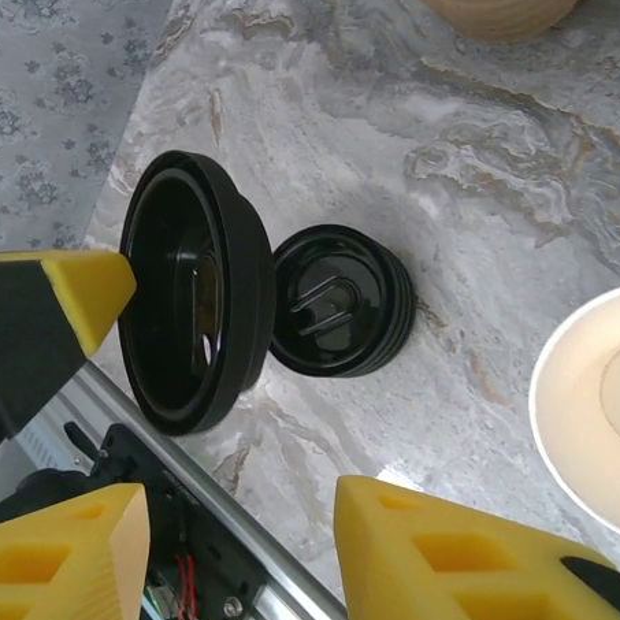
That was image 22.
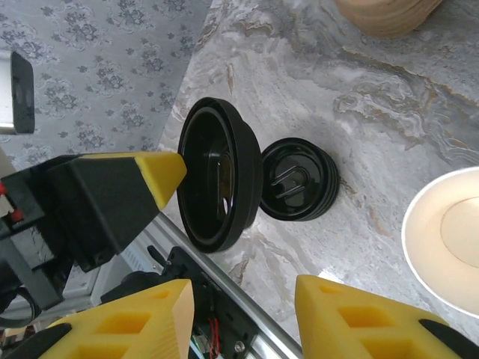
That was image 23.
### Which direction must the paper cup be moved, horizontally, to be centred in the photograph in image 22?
left

